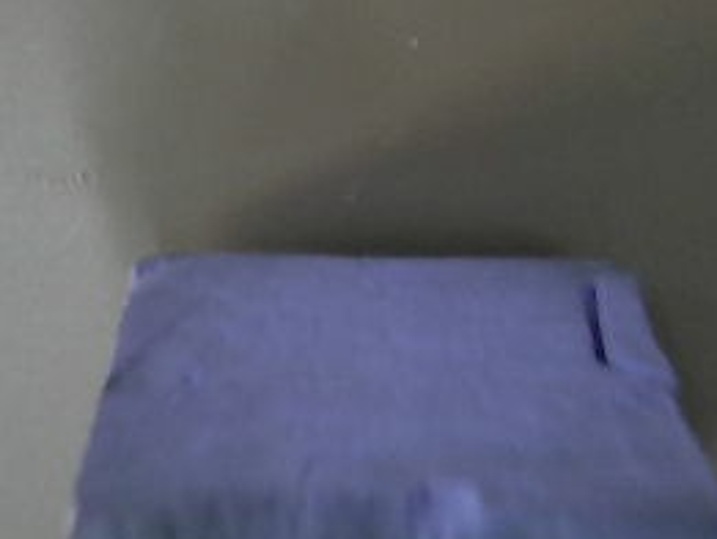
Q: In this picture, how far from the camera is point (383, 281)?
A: About 16 cm.
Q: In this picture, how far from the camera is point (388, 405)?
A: About 13 cm.
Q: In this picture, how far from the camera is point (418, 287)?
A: About 16 cm.
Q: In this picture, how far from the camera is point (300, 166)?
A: About 17 cm.
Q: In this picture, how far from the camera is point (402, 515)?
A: About 12 cm.
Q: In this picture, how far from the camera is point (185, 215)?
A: About 17 cm.
